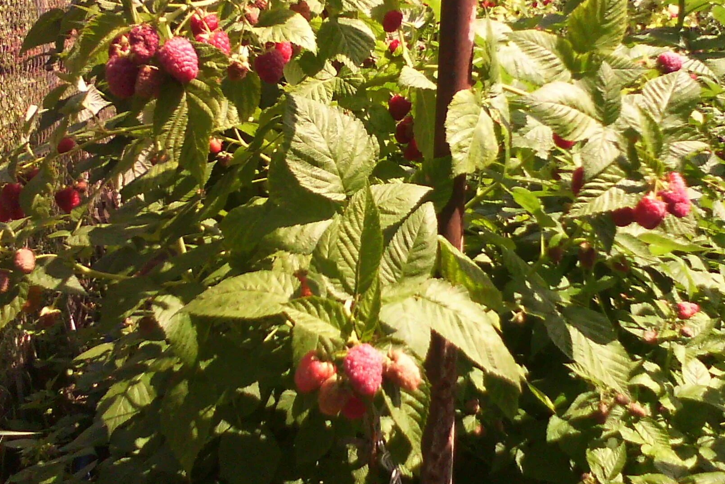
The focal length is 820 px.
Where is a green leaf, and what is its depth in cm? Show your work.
Position in the image: (452, 325)
Opposite edges: (384, 303), (520, 369)
Apparent size = √((520 - 384)² + (369 - 303)²) = 151 px
True size ≈ 7.4 cm
Depth = focal length · true size / apparent size = 820 · 7.4 / 151 = 40.2 cm
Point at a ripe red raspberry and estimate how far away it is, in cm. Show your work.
Position in the image: (364, 369)
Opposite edges: (361, 343), (368, 395)
Apparent size = √((368 - 361)² + (395 - 343)²) = 52 px
True size ≈ 2.3 cm
Depth = focal length · true size / apparent size = 820 · 2.3 / 52 = 36.3 cm
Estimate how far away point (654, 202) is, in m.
0.454
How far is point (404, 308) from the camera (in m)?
0.403
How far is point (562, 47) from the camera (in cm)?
50.8
